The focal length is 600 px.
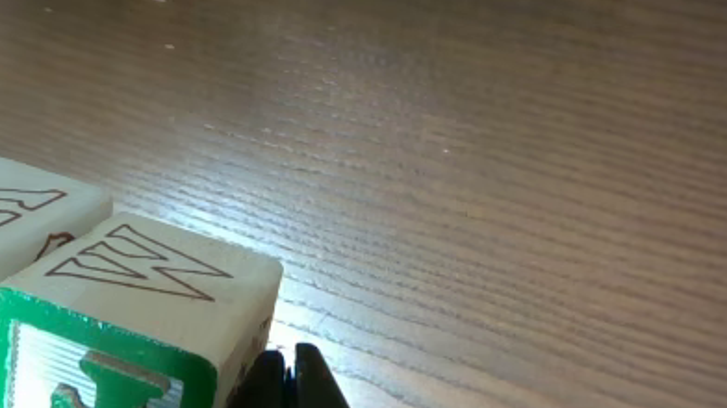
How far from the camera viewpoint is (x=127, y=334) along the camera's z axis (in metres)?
0.076

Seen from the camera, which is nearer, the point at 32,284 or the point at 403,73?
the point at 32,284

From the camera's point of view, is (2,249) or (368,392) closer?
(2,249)

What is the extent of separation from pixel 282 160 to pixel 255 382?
14.5 cm

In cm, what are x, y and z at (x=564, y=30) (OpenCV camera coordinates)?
(6.6, -5.8, 21.0)

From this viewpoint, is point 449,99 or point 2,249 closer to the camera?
point 2,249

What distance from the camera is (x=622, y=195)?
21.9 cm

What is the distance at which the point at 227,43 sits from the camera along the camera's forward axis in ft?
0.689

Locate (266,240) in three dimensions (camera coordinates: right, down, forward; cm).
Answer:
(-3.7, 1.3, 22.2)

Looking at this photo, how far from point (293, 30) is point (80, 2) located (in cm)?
8.1

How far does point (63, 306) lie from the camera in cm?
7.7

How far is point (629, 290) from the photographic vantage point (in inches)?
8.83

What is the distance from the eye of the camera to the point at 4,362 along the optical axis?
80 mm

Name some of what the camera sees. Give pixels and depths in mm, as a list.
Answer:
- green-faced block (102, 392): 79 mm

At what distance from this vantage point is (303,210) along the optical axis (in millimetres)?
220

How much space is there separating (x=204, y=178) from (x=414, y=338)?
9.7 cm

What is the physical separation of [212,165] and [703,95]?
6.60 inches

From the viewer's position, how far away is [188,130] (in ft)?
0.707
